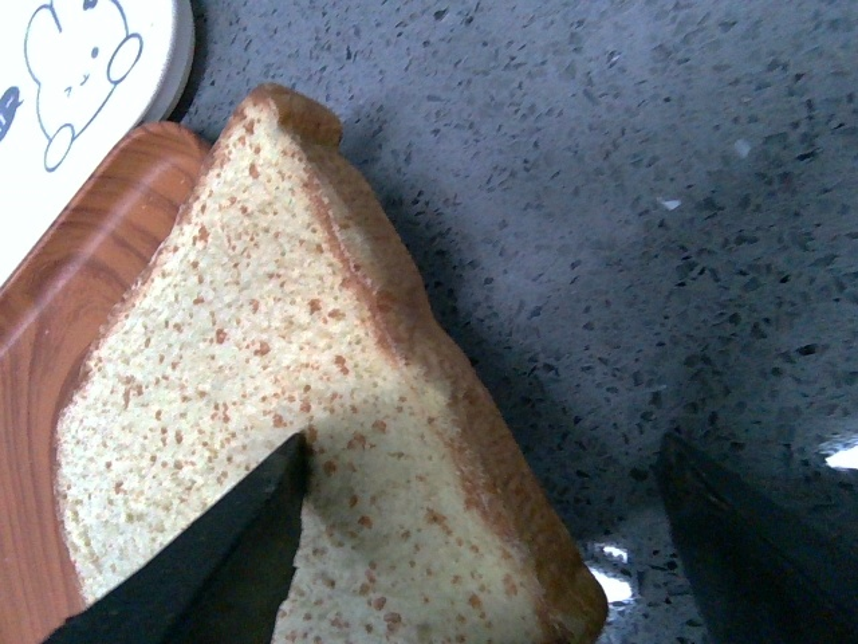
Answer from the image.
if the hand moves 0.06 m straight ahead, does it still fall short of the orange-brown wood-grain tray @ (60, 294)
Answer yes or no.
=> yes
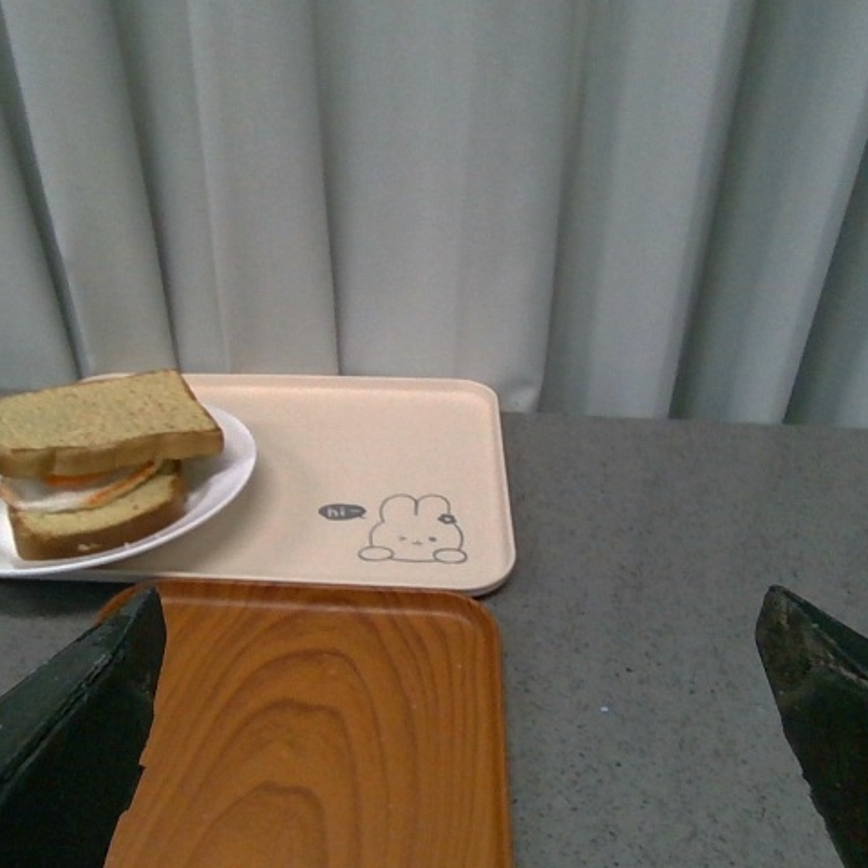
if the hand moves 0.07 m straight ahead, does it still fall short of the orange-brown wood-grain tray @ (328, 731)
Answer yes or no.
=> yes
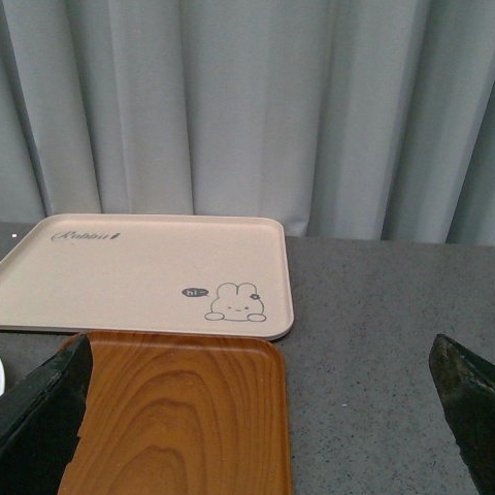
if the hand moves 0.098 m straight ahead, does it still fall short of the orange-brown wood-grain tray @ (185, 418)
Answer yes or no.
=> yes
